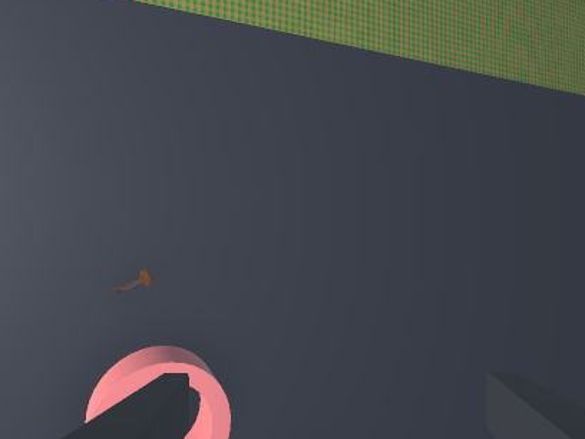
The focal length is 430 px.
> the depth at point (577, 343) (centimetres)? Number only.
59.6
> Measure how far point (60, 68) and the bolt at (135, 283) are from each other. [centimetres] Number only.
18.4
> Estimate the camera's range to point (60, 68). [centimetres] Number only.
34.6
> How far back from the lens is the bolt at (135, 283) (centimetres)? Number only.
36.1
